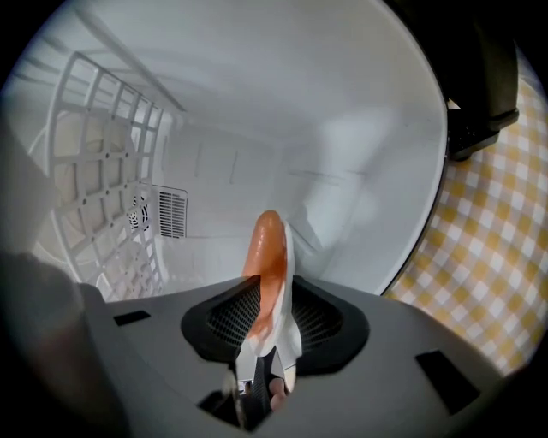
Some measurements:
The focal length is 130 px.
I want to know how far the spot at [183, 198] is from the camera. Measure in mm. The spot at [183, 198] sits about 169 millimetres away.
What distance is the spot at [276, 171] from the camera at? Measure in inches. Roughly 7.3 inches from the viewpoint.
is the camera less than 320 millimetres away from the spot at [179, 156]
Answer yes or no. yes
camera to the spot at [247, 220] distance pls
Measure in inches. Close to 8.1 inches.
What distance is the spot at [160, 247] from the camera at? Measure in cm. I'd estimate 18.4 centimetres.
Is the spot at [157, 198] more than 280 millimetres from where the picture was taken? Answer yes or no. no
